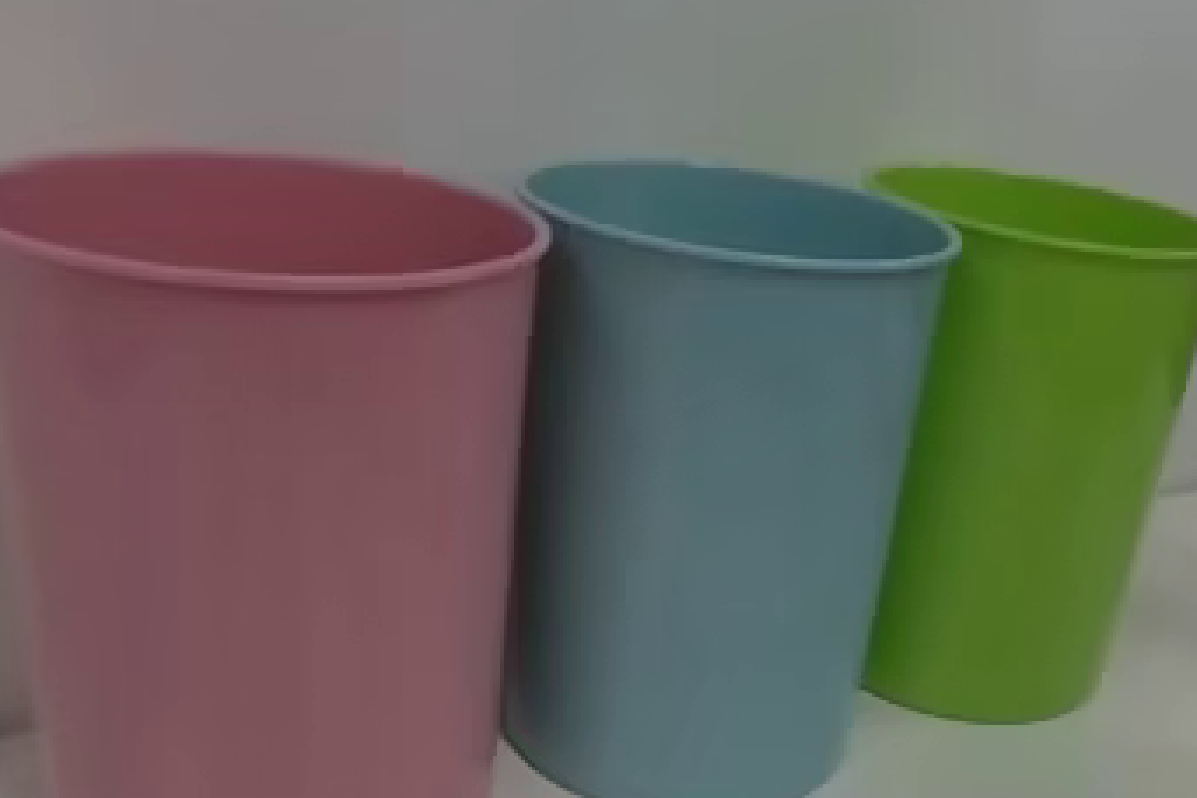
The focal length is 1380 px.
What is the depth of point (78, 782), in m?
0.42
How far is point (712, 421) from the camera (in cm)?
46.5
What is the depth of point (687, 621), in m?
0.50
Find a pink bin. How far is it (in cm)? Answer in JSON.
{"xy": [260, 495], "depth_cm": 37.9}
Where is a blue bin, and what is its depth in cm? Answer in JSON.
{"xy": [722, 425], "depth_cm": 46.5}
